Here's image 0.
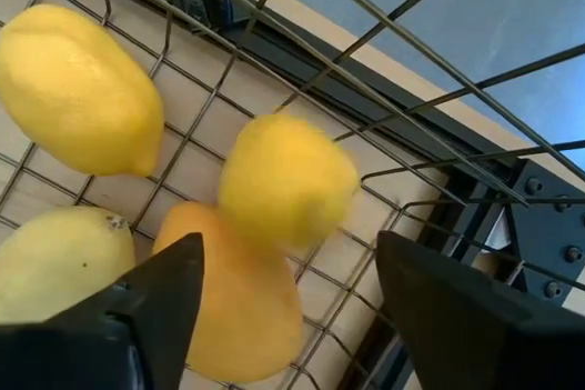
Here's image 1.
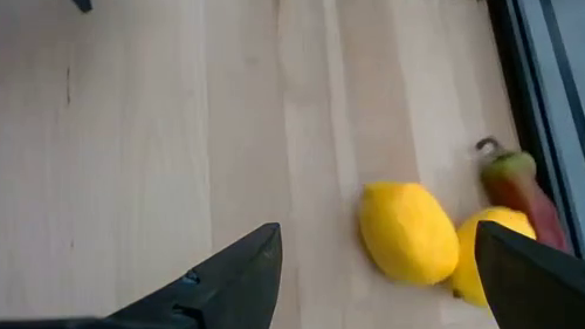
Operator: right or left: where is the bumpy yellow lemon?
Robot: right
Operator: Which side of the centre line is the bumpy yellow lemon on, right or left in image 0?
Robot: left
